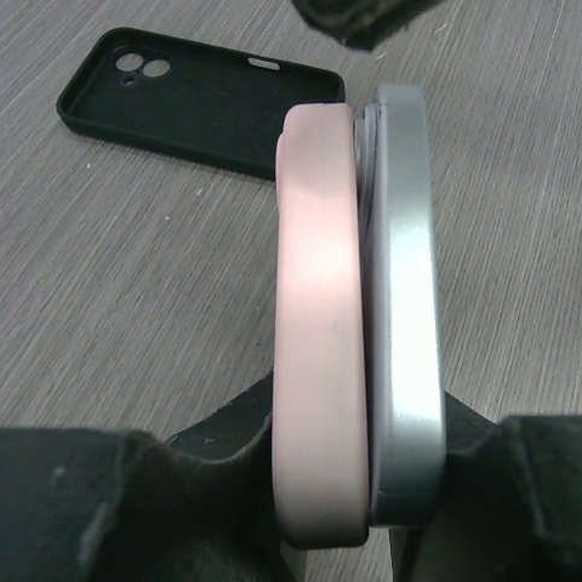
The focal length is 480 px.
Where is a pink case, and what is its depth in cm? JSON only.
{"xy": [318, 421], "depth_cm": 6.8}
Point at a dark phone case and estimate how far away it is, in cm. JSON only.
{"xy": [214, 112], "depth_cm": 26.7}
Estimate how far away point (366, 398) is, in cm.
7.4
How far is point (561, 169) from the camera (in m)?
0.26
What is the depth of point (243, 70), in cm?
28.1
